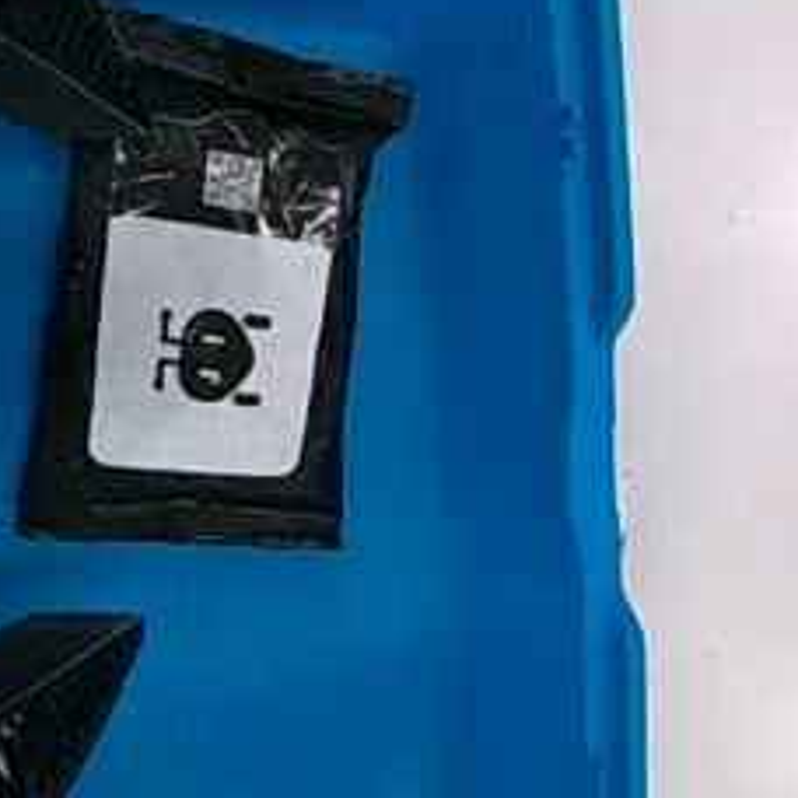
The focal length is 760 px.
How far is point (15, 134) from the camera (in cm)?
19.8
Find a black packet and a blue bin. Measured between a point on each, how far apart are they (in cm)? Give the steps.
Black packet: pixel (204, 309), depth ≈ 19.9 cm
Blue bin: pixel (411, 666), depth ≈ 26.3 cm
Gap across the image ≈ 13.0 cm
Depth gap = 26.3 - 19.9 = 6.4 cm
Distance = √(gap across the image² + depth gap²) = √(13.0² + 6.4²) = 14.5 cm
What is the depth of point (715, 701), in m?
0.33
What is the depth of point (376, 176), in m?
0.24
